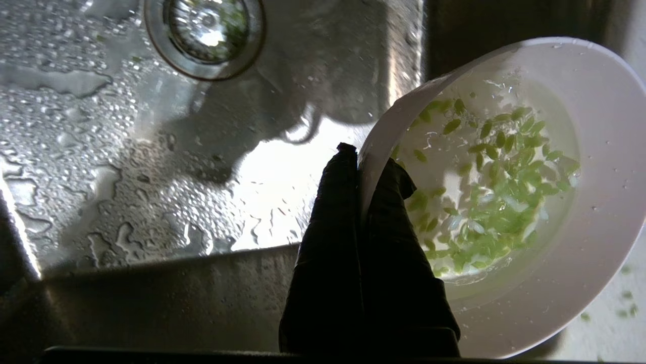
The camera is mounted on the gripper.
Answer this for the image: the point at (19, 19) closer to the camera than the bowl at (494, 201)? Reply YES or NO. Answer: NO
Please report the distance between the lens and the point at (37, 276). Use m. Answer in a sentence. Answer: In this image, the depth of the point at (37, 276) is roughly 0.382 meters.
Determine whether the point at (483, 95) or the point at (548, 239) is closer to the camera. Answer in a sentence. Answer: When the point at (483, 95) and the point at (548, 239) are compared by distance to the camera, the closer is the point at (483, 95).
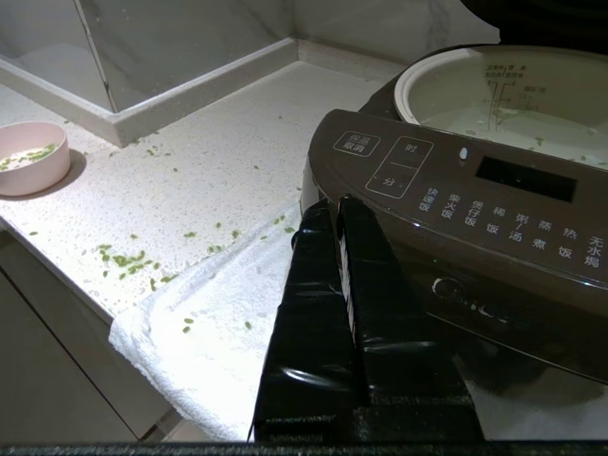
Answer this for the image: the dark brown rice cooker at (509, 241) closer to the camera than the point at (253, 147)? Reply YES or NO. Answer: YES
Please report the distance between the lens and the point at (600, 239). Use m. Answer in a sentence. Answer: In this image, the depth of the point at (600, 239) is roughly 0.163 meters.
Determine whether the point at (464, 266) or the point at (194, 322) is closer to the camera. Answer in a sentence. Answer: When the point at (464, 266) and the point at (194, 322) are compared by distance to the camera, the closer is the point at (464, 266).
